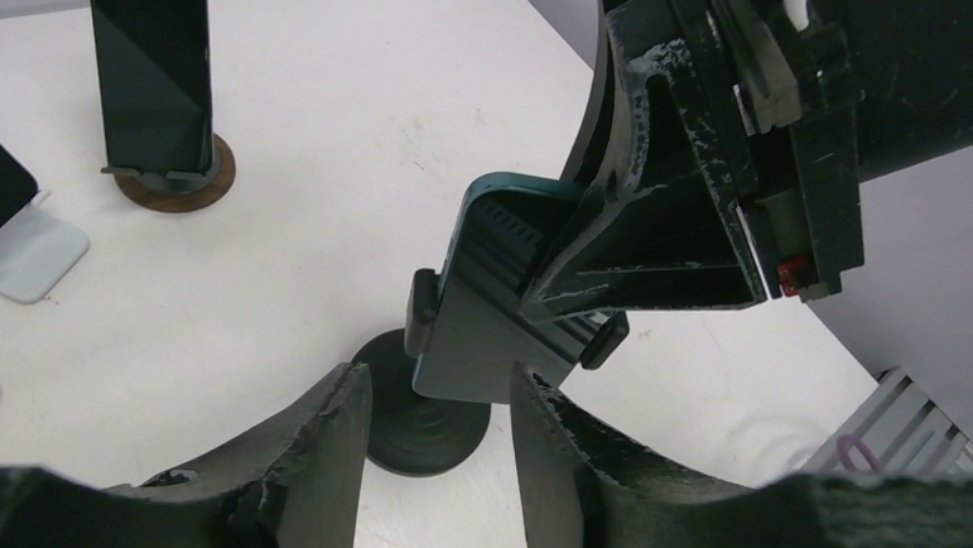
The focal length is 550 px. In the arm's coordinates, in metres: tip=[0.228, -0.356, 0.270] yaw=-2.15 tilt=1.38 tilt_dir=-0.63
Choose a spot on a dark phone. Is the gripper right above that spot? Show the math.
Dark phone: at (149, 32)
Spot straight below the gripper: (339, 511)
Offset right in the image ≈ -0.166 m
Offset up in the image ≈ 0.275 m
Image right, in the arm's axes = (cos(yaw), sin(yaw)) = (cos(-2.15), sin(-2.15)) = (-0.547, -0.837)
Image up, in the arm's axes = (-sin(yaw), cos(yaw)) = (0.837, -0.547)
Move = offset right · image right + offset up · image up = -0.166 · (-0.547, -0.837) + 0.275 · (0.837, -0.547) = (0.321, -0.011) m
Target = tip + move = (0.228, -0.356) + (0.321, -0.011) = (0.549, -0.367) m
Length of the move = √(0.321² + (-0.011)²) = 0.321 m
Lined up (within 0.02 m)? 0.321 ≥ 0.02, so no
